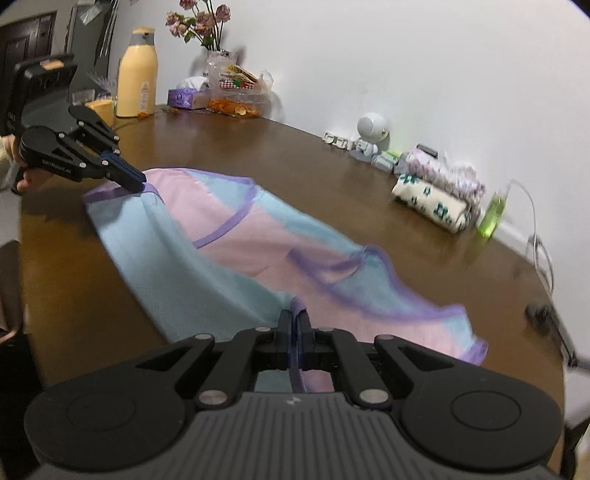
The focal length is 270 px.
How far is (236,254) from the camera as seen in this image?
0.27m

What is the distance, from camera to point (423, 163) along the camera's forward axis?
43.1cm

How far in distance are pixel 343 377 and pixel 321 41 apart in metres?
0.92

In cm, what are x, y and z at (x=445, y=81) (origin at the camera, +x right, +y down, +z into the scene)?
(36.8, -42.5, 51.2)

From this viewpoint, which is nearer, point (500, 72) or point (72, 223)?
point (72, 223)

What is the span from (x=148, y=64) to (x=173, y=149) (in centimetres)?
46.0

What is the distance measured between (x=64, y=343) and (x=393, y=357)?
0.755 ft

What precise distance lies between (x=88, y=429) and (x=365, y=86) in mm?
834

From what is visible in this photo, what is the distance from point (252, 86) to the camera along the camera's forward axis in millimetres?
790

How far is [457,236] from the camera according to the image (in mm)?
442

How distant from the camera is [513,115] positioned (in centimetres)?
43.3

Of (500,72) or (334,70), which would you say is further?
(334,70)

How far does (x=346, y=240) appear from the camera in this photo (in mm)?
325

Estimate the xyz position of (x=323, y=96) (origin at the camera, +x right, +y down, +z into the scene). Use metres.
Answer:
(0.086, -0.484, 0.755)

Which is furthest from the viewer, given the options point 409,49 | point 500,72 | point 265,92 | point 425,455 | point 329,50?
point 265,92

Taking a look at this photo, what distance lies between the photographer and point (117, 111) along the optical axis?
70.0 centimetres

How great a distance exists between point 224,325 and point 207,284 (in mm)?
39

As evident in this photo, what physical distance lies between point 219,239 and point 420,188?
356 millimetres

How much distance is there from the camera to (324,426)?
0.05m

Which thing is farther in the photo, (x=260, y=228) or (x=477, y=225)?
(x=477, y=225)

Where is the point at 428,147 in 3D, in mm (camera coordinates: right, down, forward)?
(338, -273, 615)

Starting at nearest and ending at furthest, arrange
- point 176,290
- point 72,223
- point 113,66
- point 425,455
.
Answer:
point 425,455 < point 176,290 < point 72,223 < point 113,66

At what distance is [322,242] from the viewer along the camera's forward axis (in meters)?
0.31
